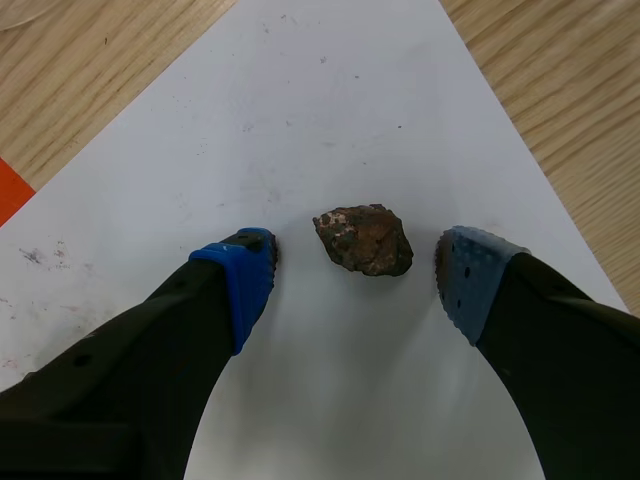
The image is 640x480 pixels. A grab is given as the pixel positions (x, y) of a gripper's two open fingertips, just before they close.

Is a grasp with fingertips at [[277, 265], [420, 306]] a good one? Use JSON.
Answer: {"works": false, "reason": "slips"}

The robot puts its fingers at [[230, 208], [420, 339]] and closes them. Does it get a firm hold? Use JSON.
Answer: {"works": false, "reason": "slips"}

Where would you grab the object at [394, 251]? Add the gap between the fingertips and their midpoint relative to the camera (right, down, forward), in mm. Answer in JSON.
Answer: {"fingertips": [[344, 289], [390, 163]], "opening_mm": 38, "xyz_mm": [12, -5, 110]}

